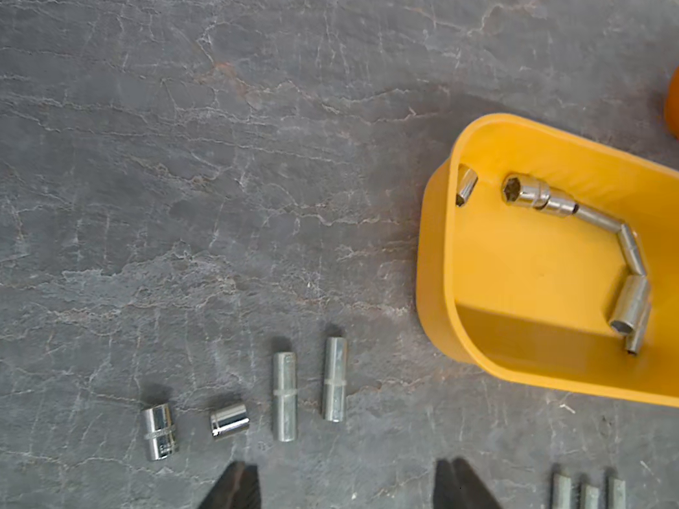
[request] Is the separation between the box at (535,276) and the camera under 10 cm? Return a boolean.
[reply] False
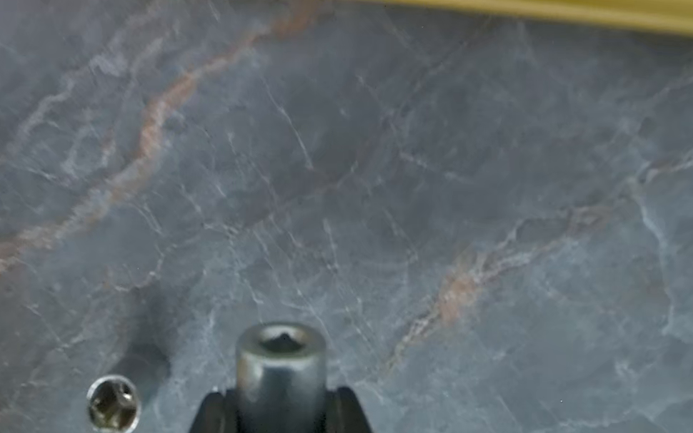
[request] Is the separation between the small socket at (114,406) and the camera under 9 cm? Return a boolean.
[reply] False
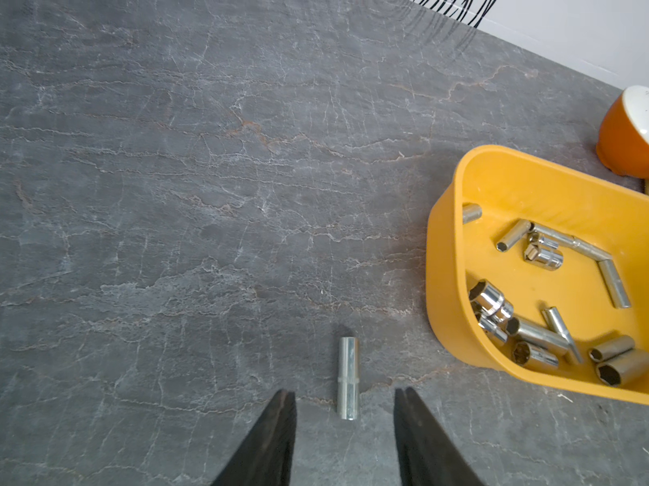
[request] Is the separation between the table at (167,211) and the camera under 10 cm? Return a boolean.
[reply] False
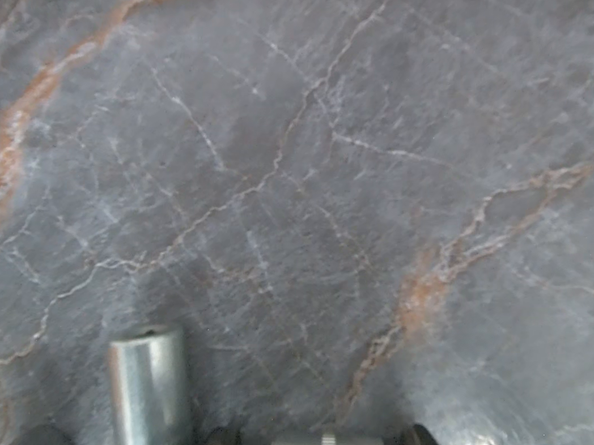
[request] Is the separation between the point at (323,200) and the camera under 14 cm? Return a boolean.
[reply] True
